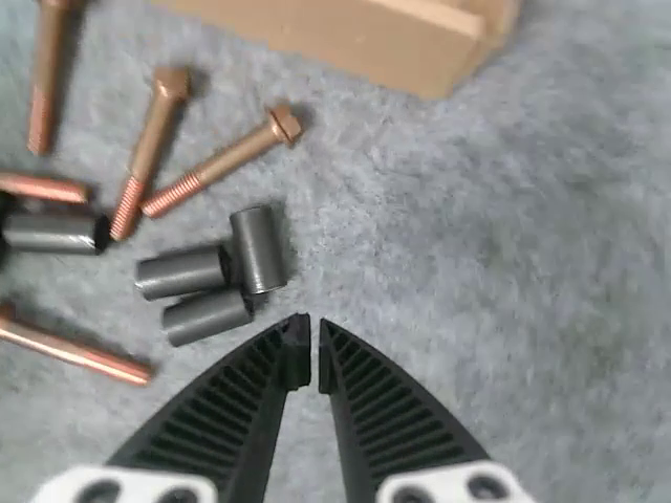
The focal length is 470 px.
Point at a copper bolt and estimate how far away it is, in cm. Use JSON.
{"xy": [283, 126], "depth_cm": 19.2}
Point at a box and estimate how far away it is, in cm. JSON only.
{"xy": [417, 47], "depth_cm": 15.9}
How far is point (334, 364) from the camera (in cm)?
11.2
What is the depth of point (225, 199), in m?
0.206
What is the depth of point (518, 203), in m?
0.211
